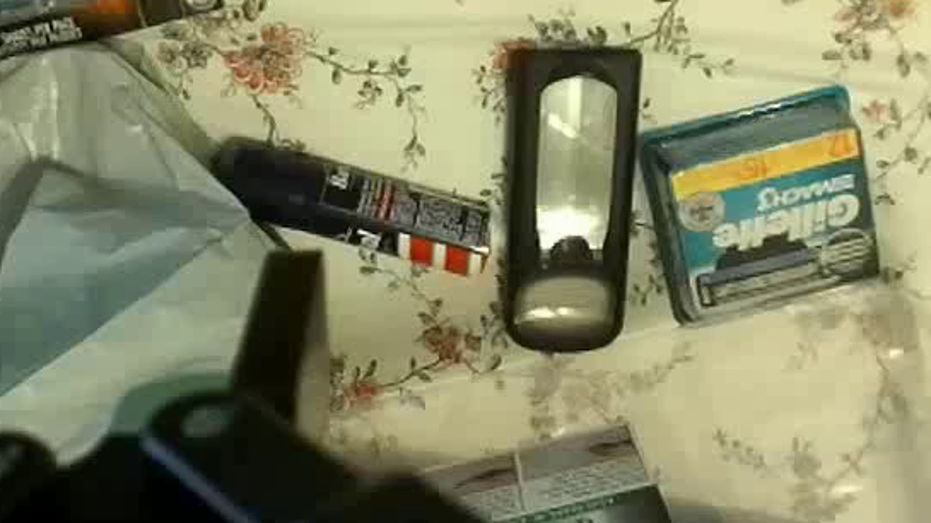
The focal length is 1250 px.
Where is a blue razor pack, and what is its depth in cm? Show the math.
Position in the image: (755, 173)
Opposite edges: (656, 232), (868, 178)
Span in the image = √((868 − 656)² + (232 − 178)²) = 219 px
Real span ≈ 9.9 cm
Distance from the camera = focal length × real span ÷ span in the image = 1250 × 9.9 ÷ 219 = 56.5 cm
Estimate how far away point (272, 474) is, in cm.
10.7
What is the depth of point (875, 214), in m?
0.603
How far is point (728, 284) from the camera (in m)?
0.588
